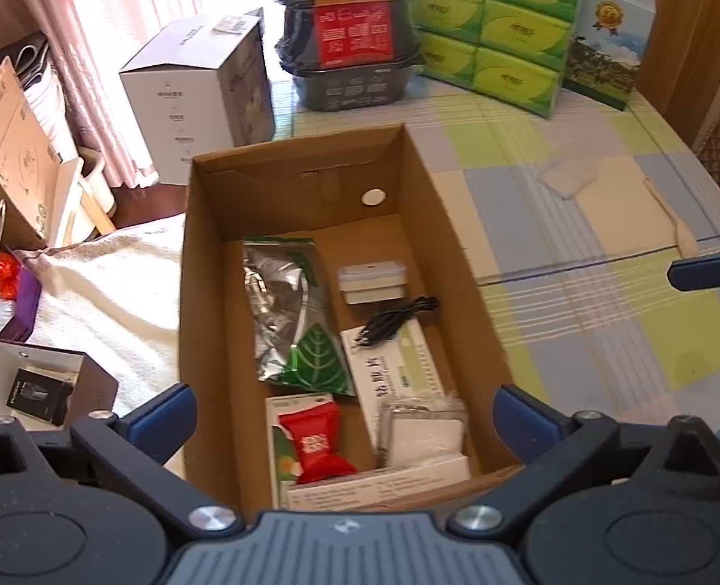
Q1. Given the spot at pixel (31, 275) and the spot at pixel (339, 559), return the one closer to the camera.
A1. the spot at pixel (339, 559)

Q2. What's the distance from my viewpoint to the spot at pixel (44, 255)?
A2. 85.2 cm

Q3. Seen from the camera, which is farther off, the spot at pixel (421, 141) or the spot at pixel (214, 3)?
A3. the spot at pixel (214, 3)

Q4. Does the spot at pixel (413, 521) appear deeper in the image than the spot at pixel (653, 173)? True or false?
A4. false

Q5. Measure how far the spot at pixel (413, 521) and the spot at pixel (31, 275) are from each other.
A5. 102.4 cm

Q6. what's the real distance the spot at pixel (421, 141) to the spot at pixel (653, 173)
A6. 36.2 cm

